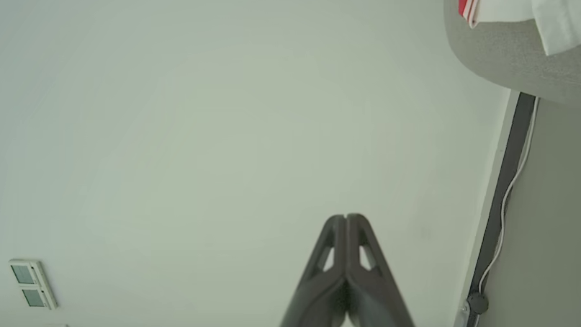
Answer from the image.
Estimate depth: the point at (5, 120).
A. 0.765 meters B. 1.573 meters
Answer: A.
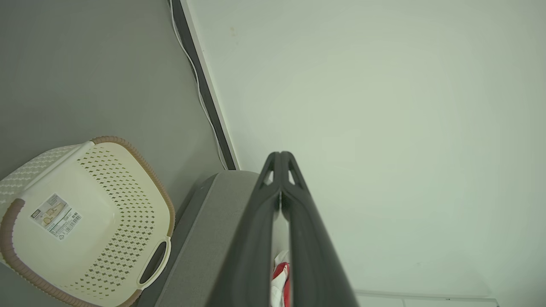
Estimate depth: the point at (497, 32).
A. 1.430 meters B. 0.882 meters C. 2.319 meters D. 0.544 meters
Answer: D.
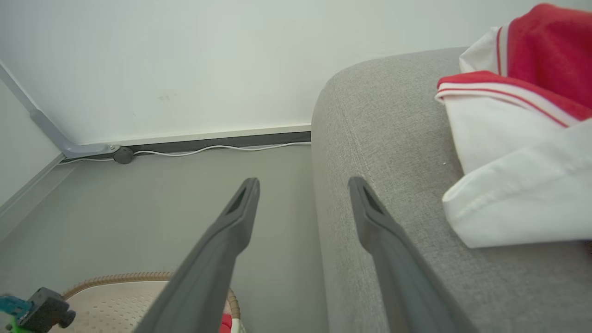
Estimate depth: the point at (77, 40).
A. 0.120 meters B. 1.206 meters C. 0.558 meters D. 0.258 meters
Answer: C.
